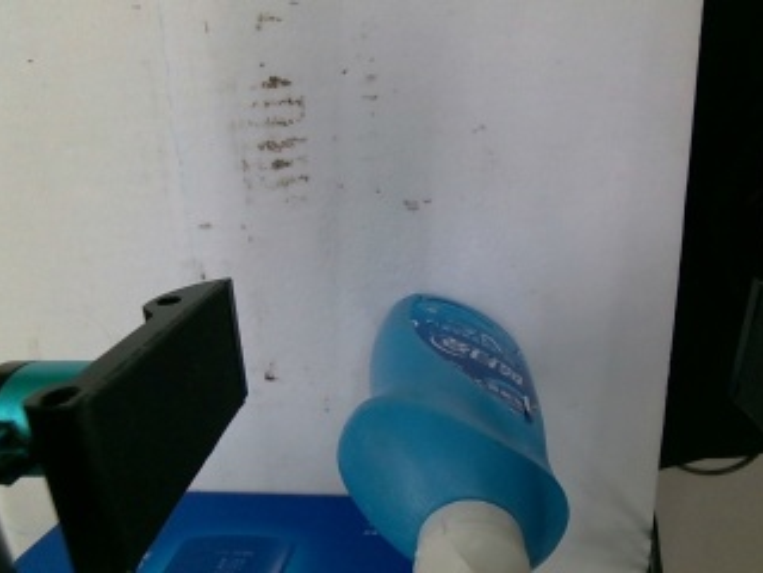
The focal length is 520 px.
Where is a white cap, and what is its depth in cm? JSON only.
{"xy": [470, 543], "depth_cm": 14.0}
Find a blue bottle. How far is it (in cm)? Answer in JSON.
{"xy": [449, 481], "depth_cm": 15.8}
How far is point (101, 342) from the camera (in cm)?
32.8
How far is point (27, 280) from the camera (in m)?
0.319
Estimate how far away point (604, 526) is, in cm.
35.6
